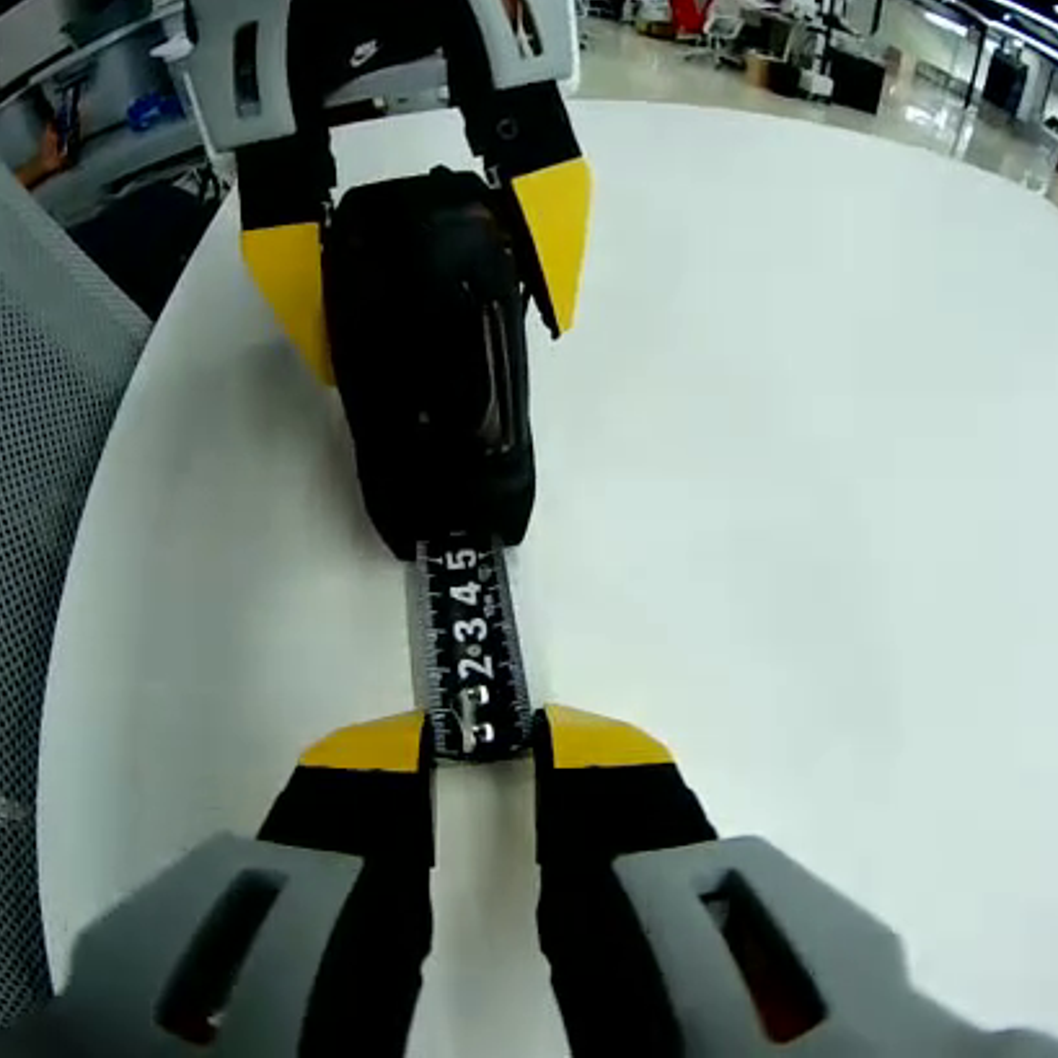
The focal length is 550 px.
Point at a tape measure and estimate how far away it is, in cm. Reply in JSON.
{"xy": [477, 702], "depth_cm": 11.5}
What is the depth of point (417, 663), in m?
0.14
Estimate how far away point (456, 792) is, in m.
0.11
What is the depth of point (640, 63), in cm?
331.3
